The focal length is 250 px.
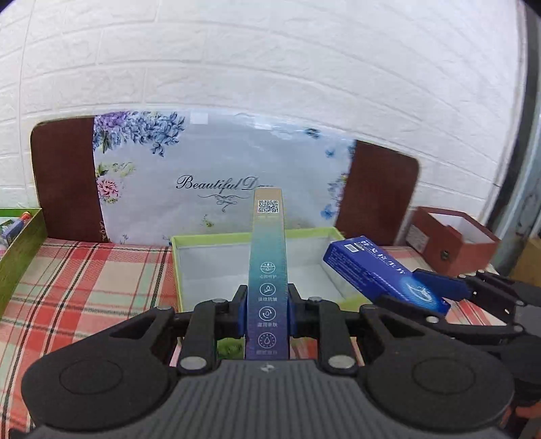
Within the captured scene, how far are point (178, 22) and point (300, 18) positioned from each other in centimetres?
20.7

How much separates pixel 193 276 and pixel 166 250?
0.347 feet

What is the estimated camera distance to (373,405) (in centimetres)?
4.2

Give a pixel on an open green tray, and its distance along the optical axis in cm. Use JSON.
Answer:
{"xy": [216, 238], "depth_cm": 36.3}

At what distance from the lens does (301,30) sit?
33.2cm

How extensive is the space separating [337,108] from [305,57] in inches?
4.57

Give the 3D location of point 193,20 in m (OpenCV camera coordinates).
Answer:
(-0.119, -0.340, 0.291)

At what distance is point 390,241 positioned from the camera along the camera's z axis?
60.1 cm

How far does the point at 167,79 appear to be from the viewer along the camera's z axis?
0.338 meters

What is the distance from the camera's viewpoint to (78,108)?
1.035 feet

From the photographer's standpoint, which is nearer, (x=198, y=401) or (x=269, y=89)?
(x=198, y=401)

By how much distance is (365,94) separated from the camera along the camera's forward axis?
0.416 metres

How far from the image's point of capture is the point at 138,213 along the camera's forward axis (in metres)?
0.426

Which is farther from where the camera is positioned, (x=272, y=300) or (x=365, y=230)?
(x=365, y=230)

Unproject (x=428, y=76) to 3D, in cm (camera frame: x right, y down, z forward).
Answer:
(36.8, -34.8, 40.6)

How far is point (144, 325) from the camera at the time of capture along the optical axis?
0.260ft

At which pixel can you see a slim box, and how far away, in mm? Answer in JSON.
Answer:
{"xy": [267, 270], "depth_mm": 136}

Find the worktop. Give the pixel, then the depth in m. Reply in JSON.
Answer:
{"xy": [84, 280], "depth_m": 0.338}

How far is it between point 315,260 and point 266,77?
1.123ft

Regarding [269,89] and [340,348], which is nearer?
[340,348]
